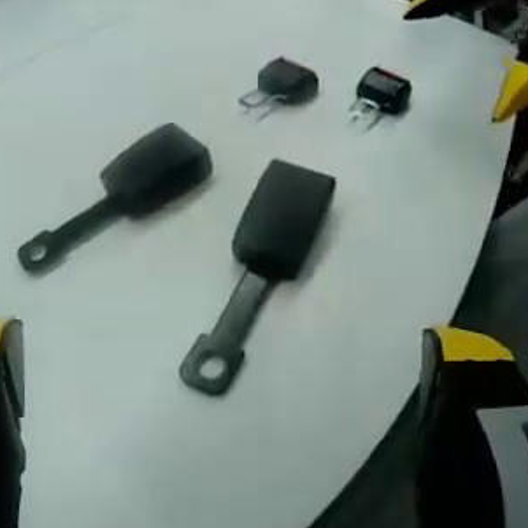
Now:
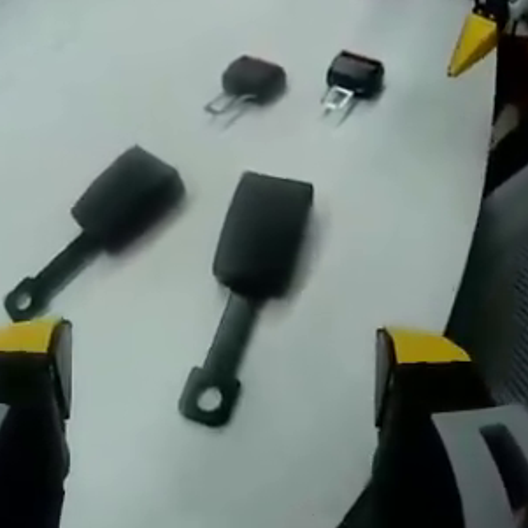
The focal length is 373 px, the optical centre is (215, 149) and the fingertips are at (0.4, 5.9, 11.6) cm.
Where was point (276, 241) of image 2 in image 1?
[296, 226]
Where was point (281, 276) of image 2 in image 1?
[296, 260]
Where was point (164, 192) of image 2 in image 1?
[192, 168]
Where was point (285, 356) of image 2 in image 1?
[293, 334]
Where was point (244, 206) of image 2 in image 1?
[269, 191]
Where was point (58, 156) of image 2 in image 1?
[90, 126]
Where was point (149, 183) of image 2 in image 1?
[180, 158]
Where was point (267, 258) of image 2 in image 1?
[287, 237]
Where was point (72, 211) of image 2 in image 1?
[101, 174]
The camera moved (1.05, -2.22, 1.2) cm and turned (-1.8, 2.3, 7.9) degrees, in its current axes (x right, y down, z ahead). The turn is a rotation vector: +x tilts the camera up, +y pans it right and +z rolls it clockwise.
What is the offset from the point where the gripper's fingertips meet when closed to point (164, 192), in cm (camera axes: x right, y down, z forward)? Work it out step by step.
Match in image 1: (192, 168)
Lens distortion: small
Corrected for the turn = (192, 168) rotated by (1.8, -2.3, -7.9) degrees = (179, 160)
Shift in y = 160 − 192 = -32 px
Pixels from centre = 160 − 149 = 11 px
Depth = (focal length × move down − pixels from centre × move ahead) ÷ shift = (373 × (-2.22) − 11 × 1.2) ÷ (-32) = (-828.06 − 13.2) ÷ (-32) = -841.26 ÷ (-32) = 26.3 cm
Right of the camera = (x − centre x) × depth ÷ focal length = (164 − 215) × 26.3 ÷ 373 = -3.6 cm
Down from the camera = (y − centre y) × depth ÷ focal length = (192 − 149) × 26.3 ÷ 373 = 3.0 cm
From the fingertips = (right, down, depth) − fingertips = (-3.6, 3.0, 26.3) − (0.4, 5.9, 11.6) = (-4.0, -2.9, 14.7) cm
Between the fingers? no
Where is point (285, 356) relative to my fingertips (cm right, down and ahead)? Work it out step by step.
Match in image 1: (293, 334)
Lens distortion: too large to triangulate
Depth by eye ≈ 18.3 cm
Right of the camera ≈ 3.9 cm
Down from the camera ≈ 11.6 cm
From the fingertips = (right, down, depth) − fingertips = (3.9, 11.6, 18.3) − (0.4, 5.9, 11.6) = (3.5, 5.7, 6.7) cm
Between the fingers? no
